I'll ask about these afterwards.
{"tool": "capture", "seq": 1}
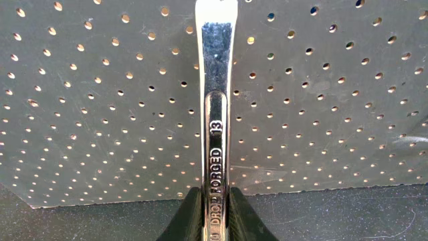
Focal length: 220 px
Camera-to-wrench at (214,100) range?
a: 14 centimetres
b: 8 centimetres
b
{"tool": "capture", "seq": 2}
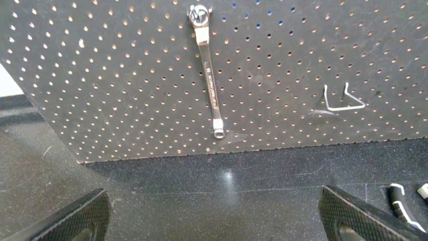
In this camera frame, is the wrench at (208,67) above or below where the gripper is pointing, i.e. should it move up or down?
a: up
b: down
a
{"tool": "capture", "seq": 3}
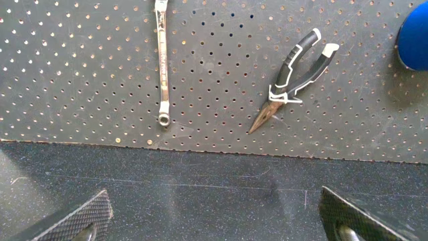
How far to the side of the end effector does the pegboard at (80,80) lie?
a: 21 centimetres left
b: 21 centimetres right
a
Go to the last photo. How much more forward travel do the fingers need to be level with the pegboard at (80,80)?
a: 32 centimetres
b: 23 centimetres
b
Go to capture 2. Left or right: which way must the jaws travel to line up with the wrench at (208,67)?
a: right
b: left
b
